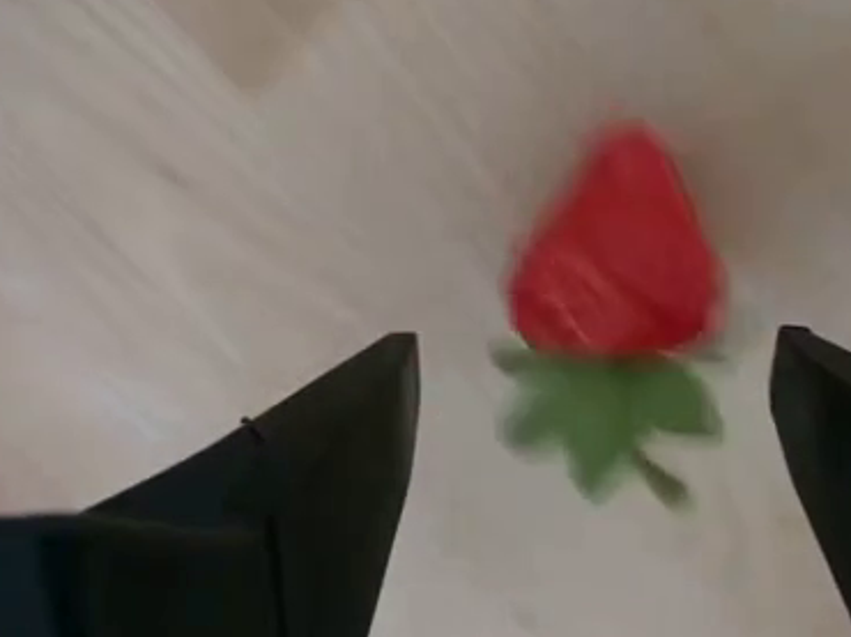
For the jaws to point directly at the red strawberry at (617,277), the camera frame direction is up.
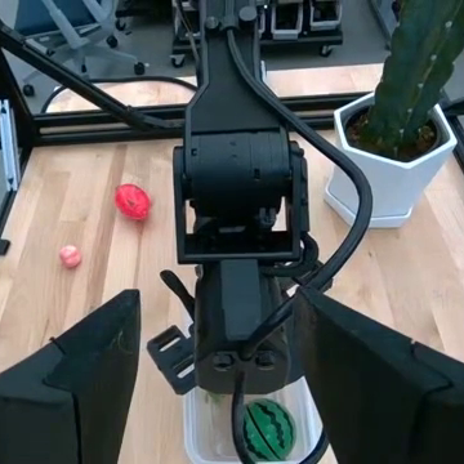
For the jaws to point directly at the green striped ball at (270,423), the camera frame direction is down.
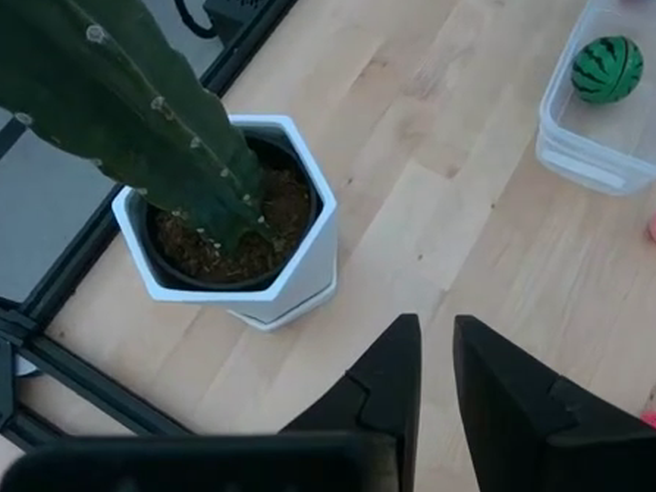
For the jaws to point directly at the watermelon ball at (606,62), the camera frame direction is up.
